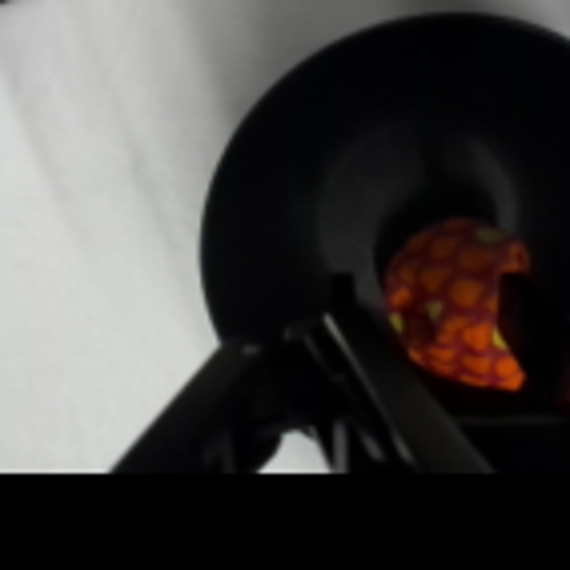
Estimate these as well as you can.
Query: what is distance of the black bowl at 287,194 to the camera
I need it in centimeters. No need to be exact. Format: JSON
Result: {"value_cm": 22}
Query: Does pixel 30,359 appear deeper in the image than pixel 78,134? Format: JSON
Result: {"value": true}
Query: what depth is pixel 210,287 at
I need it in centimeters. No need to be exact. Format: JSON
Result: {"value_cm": 19}
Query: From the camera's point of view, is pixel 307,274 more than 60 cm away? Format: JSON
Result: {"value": false}
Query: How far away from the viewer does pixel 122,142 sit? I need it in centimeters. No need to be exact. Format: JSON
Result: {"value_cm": 23}
